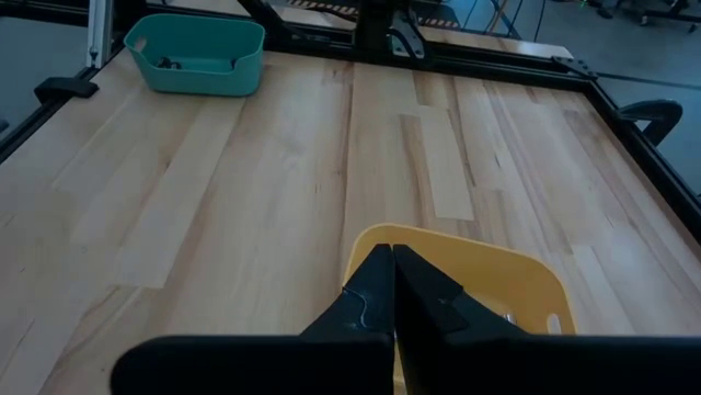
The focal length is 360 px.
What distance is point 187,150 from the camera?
0.382 meters

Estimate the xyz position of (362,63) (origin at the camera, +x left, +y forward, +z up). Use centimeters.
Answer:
(-1.3, 56.3, 21.7)

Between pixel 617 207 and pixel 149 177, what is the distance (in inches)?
20.15

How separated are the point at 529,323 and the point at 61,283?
358 mm

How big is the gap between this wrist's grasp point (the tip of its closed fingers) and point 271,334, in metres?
0.187

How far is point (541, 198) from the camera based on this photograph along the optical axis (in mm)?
402

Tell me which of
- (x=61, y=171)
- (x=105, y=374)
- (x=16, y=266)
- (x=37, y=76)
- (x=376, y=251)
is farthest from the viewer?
(x=37, y=76)

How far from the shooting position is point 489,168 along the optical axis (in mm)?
427

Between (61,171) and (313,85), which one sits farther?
(313,85)

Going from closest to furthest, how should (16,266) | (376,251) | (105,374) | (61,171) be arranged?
(376,251)
(105,374)
(16,266)
(61,171)

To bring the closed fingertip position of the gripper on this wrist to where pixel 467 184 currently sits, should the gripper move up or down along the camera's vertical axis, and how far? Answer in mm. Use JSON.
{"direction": "up", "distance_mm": 36}

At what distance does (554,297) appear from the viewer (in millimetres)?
251

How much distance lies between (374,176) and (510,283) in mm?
176

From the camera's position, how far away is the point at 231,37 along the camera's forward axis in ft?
1.587

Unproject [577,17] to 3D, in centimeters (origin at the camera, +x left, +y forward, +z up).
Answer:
(-224.9, 353.5, 184.0)

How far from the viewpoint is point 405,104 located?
19.57 inches

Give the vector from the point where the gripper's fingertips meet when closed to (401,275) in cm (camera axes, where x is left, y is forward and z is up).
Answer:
(-0.1, -2.6, 0.1)

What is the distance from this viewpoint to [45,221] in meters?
0.303

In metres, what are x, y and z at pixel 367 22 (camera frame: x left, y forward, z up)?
(-0.020, 0.533, 0.268)

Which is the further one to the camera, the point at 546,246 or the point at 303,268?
the point at 546,246

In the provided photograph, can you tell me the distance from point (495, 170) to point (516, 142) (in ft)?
0.254

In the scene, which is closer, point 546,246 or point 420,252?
point 420,252

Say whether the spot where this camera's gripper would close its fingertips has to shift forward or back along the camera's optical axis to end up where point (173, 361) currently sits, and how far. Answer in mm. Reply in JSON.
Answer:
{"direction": "back", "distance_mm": 74}

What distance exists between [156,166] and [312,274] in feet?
0.667

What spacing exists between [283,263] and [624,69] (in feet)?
11.600

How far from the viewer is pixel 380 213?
1.169ft

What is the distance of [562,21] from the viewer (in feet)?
11.106
